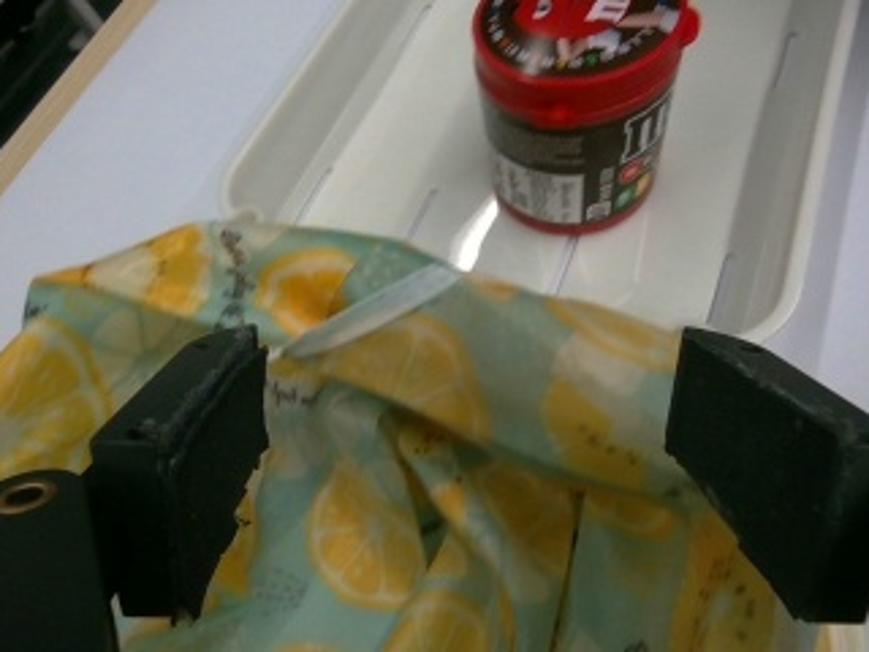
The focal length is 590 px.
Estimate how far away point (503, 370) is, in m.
0.130
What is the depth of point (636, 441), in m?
0.115
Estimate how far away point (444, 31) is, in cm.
30.8
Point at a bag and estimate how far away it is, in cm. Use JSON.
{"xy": [384, 449], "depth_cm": 17.1}
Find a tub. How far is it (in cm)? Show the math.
Position in the image: (579, 110)
Endpoints: (484, 116), (666, 116)
Size in the image = 666 − 484 = 182 px
Physical size ≈ 5.8 cm
Distance = focal length × physical size / size in the image = 590 × 5.8 / 182 = 18.8 cm
